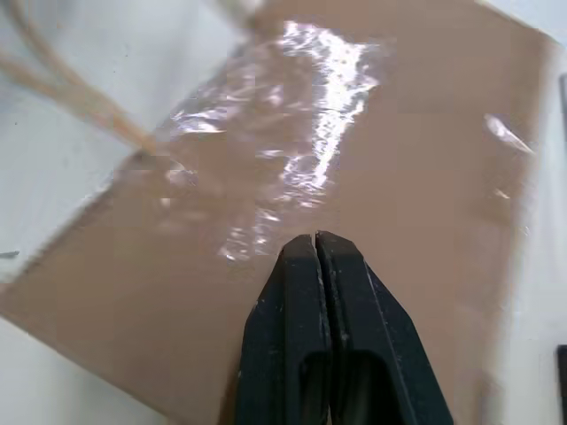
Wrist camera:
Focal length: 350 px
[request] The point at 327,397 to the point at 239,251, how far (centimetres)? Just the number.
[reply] 5.1
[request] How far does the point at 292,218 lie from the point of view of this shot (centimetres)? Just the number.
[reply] 11.4
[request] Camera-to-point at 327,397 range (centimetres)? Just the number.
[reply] 6.4
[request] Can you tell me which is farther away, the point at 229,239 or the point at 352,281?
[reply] point at 229,239
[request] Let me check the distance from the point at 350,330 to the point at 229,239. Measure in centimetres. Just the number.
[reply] 5.3
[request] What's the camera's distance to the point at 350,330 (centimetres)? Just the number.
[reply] 6.1
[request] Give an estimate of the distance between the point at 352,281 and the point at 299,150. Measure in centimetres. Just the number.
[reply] 6.4
